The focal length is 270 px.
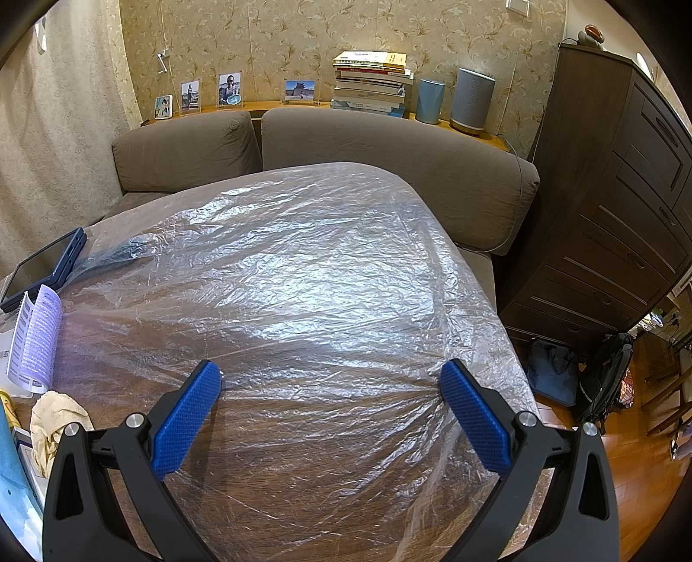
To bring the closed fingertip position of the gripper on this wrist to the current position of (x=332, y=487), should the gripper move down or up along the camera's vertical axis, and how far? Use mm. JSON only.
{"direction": "down", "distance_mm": 41}

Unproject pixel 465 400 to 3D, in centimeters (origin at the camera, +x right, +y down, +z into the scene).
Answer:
(4.7, 4.0, 8.3)

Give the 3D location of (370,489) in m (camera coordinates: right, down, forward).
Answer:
(0.014, 0.079, 0.083)

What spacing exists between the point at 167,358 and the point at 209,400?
1.60 inches

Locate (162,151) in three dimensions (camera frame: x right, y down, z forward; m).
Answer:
(-0.759, -0.604, 0.862)

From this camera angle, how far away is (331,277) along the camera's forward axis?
14.5 centimetres

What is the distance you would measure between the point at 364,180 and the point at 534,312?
0.957 metres

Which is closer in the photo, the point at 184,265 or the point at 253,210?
the point at 184,265

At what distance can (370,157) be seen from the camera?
2.383 ft

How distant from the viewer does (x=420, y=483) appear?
83 millimetres

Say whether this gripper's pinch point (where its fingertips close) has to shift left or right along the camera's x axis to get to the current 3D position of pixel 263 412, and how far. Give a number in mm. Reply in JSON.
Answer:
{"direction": "left", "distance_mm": 31}

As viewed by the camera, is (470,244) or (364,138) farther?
(470,244)

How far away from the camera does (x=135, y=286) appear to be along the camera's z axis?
0.452 ft

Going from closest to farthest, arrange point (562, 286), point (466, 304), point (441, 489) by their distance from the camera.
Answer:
point (441, 489)
point (466, 304)
point (562, 286)

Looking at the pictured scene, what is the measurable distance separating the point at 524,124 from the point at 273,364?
3.769ft

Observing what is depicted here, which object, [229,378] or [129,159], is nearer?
[229,378]

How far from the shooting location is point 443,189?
72.4 cm

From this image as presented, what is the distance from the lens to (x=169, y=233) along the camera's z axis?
0.164 m

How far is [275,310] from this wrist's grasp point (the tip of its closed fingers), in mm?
41

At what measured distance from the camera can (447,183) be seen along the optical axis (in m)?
0.710

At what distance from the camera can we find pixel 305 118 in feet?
2.301

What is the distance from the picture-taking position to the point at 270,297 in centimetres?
13.6

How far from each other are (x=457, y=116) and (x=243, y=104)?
85.2cm

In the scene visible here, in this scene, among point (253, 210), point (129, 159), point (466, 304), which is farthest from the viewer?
point (129, 159)

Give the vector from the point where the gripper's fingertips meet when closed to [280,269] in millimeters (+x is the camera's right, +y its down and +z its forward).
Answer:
(-32, -48, 18)

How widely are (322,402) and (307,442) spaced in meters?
0.018

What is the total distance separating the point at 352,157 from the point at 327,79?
414 mm
